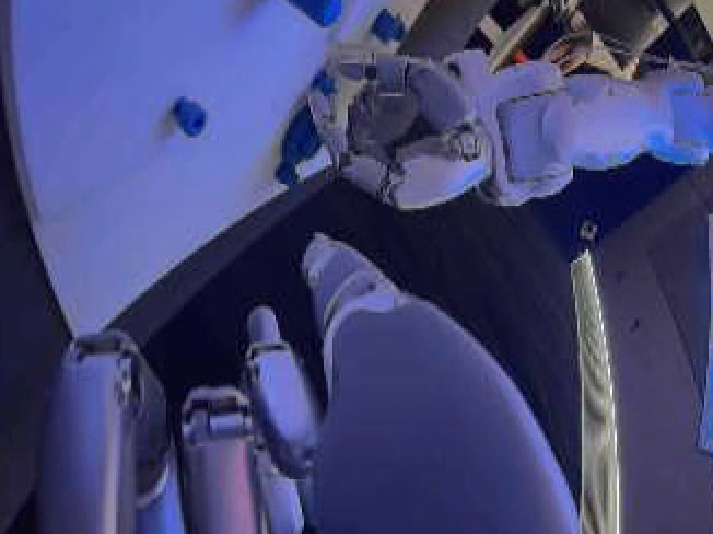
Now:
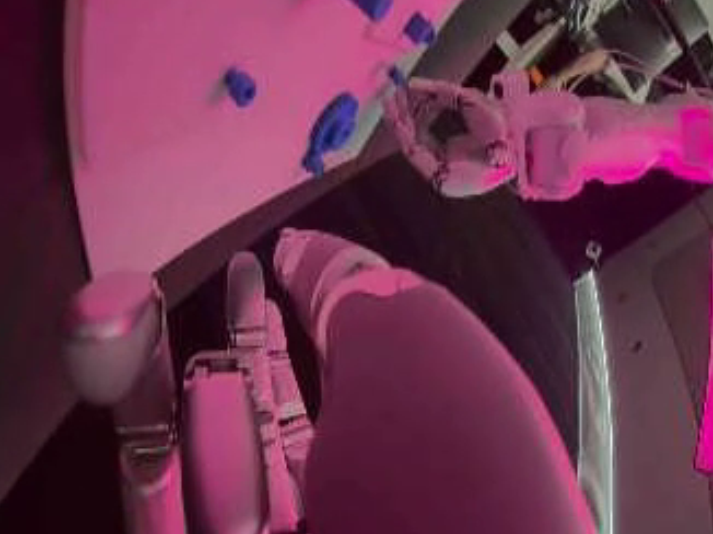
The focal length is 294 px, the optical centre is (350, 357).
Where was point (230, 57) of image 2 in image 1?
[177, 89]
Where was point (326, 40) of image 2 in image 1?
[284, 50]
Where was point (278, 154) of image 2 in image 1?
[242, 173]
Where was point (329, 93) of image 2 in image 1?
[291, 103]
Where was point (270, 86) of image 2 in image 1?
[222, 110]
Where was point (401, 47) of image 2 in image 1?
[369, 47]
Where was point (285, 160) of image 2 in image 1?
[256, 176]
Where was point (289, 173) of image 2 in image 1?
[263, 187]
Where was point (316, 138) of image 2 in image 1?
[287, 150]
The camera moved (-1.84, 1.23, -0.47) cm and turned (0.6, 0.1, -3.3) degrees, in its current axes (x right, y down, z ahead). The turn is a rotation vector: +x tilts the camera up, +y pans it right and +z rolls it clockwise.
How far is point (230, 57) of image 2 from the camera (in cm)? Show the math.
Match in image 1: (177, 89)
Lens distortion: too large to triangulate
Depth by eye ≈ 11.4 cm
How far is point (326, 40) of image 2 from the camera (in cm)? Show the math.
Match in image 1: (284, 50)
Lens distortion: too large to triangulate
Depth by eye ≈ 16.2 cm
